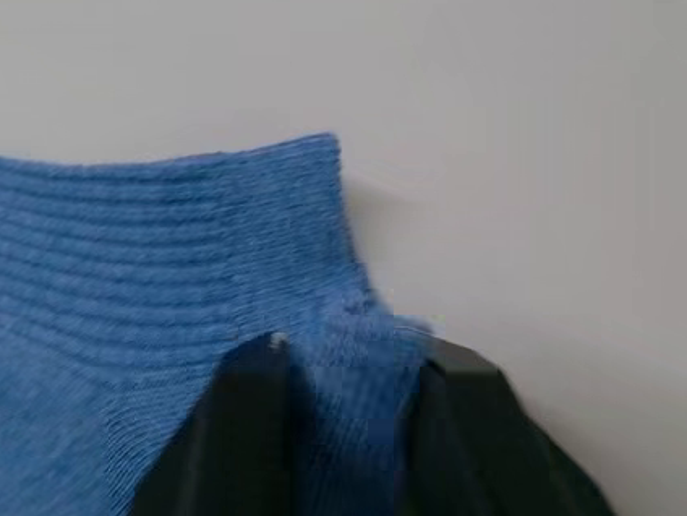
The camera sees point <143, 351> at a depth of 9.9 cm.
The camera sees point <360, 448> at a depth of 8.1 cm.
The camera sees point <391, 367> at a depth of 7.9 cm.
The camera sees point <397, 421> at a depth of 8.0 cm.
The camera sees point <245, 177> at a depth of 11.1 cm.
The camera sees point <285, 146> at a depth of 11.2 cm.
